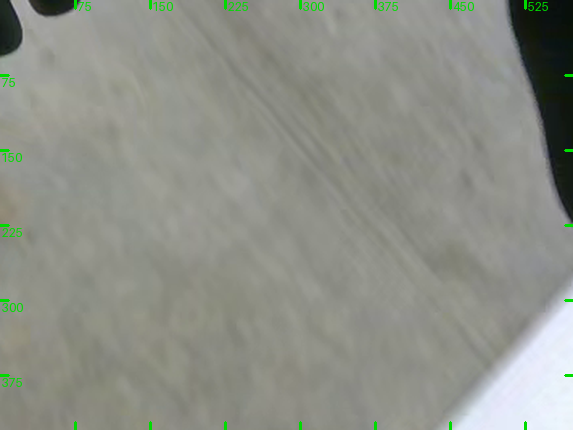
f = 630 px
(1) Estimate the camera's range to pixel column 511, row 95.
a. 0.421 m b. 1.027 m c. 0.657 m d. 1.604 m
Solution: c.
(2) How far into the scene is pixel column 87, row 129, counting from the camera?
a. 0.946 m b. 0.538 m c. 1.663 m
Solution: b.
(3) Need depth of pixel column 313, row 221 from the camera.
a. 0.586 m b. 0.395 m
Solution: a.
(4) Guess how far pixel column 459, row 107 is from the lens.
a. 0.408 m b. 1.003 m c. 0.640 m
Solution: c.
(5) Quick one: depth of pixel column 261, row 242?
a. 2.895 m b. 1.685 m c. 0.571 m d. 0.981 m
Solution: c.
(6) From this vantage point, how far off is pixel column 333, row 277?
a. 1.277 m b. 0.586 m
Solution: b.
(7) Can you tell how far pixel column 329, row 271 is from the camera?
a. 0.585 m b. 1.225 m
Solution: a.
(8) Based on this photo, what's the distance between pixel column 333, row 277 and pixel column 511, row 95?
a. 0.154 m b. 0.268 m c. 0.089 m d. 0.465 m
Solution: b.
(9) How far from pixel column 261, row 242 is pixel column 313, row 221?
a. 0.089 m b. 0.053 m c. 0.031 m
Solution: b.
